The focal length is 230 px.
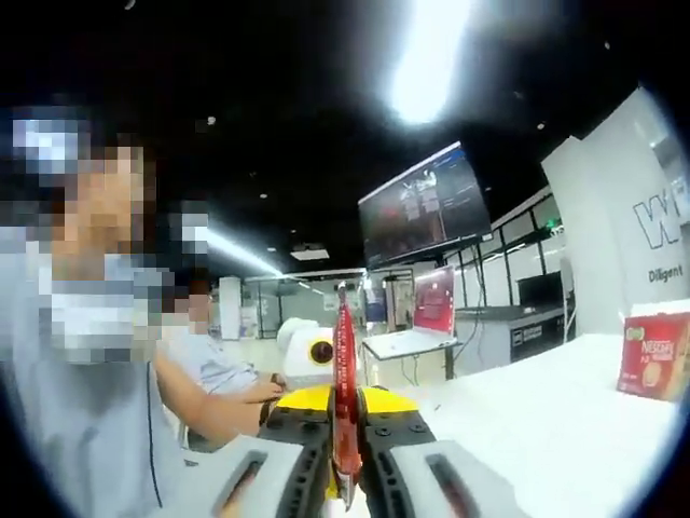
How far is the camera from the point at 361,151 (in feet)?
7.417

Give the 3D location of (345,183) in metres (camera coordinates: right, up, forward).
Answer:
(-0.016, 1.298, 2.881)

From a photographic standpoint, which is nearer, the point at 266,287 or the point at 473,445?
the point at 473,445

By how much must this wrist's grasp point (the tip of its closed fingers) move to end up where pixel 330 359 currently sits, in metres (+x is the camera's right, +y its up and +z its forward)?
(-0.027, -0.020, 0.080)

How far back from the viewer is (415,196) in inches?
30.90

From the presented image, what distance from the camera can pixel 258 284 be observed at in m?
5.023

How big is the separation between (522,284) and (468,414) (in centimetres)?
390.8

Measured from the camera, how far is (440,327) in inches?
28.65

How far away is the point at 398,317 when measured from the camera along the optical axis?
5.100 m

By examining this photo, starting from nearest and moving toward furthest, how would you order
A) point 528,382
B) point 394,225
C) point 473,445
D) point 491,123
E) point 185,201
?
point 473,445, point 528,382, point 394,225, point 491,123, point 185,201

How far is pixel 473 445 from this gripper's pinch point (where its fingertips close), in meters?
0.344

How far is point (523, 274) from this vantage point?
326.7cm

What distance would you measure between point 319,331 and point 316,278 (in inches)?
198.63

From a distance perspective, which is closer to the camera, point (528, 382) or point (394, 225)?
point (528, 382)

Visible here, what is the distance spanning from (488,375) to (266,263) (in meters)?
5.158

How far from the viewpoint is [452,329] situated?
648 millimetres

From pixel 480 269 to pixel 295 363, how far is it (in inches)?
212.99

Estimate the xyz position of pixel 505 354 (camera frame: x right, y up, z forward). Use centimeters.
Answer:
(155.8, -72.9, 176.4)

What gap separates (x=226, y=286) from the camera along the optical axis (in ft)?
15.575

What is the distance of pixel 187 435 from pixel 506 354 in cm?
249.3

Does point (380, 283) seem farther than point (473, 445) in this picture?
Yes

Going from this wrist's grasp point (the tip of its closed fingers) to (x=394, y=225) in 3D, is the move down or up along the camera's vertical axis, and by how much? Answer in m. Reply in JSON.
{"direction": "up", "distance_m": 0.279}

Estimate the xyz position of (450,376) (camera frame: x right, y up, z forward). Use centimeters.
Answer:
(41.7, -38.6, 79.5)

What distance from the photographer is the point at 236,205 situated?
307.7 centimetres

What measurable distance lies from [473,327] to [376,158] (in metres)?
2.282

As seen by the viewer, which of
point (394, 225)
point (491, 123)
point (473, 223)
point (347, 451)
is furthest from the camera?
point (491, 123)

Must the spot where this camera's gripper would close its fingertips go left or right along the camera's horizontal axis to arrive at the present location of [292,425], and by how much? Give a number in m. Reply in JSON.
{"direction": "left", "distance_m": 0.032}
